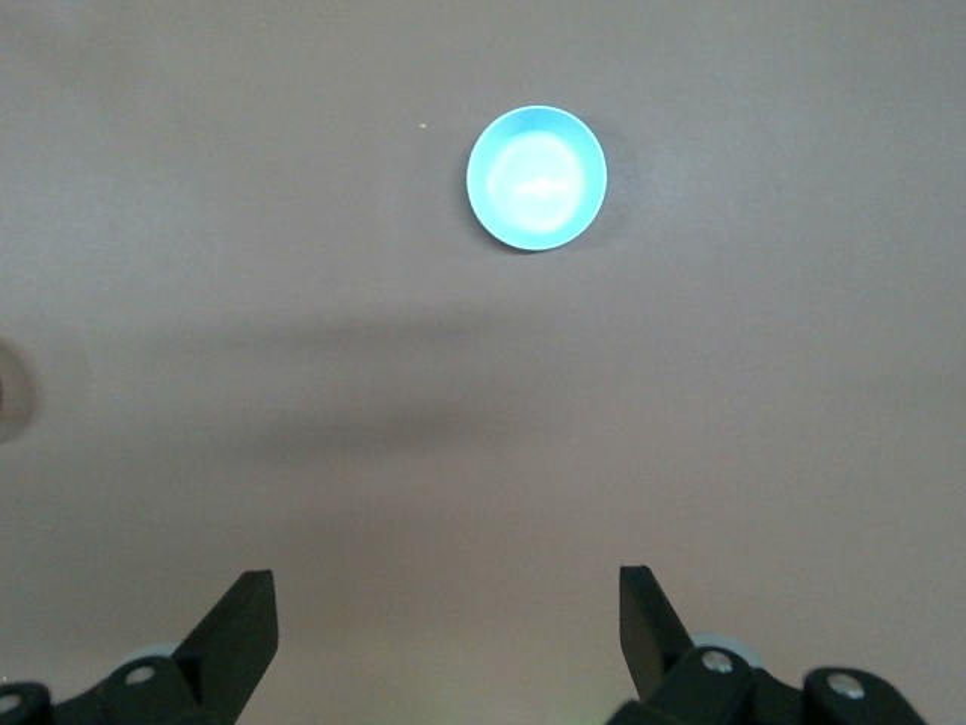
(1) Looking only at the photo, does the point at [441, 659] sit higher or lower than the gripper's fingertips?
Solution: Lower
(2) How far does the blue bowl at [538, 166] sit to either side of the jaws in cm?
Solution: Right 6.2 centimetres
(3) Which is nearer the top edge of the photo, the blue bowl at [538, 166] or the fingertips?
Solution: The blue bowl at [538, 166]
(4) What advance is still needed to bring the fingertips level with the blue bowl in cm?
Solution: 39.6 centimetres
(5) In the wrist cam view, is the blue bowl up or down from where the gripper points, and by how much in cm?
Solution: Up 19.7 centimetres
